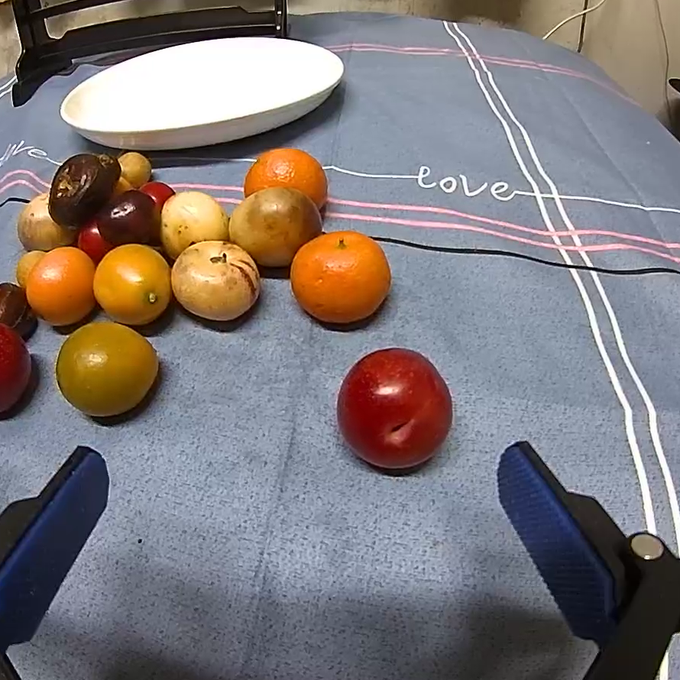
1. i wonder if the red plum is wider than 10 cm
nope
